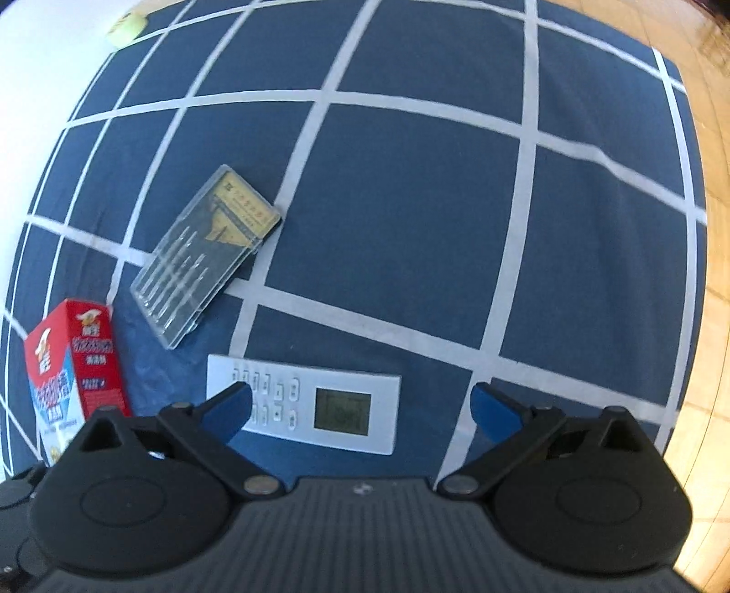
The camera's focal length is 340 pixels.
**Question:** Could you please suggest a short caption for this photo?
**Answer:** Gripper above household items on checked cloth

**Question:** Camera distance of point (368,211)? A rough figure will do.
**Answer:** Approximately 8 inches

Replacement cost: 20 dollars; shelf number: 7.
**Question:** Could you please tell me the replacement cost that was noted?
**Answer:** 20 dollars

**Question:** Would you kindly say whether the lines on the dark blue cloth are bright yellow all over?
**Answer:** No, the lines are white.

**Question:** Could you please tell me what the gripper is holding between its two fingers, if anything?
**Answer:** Nothing

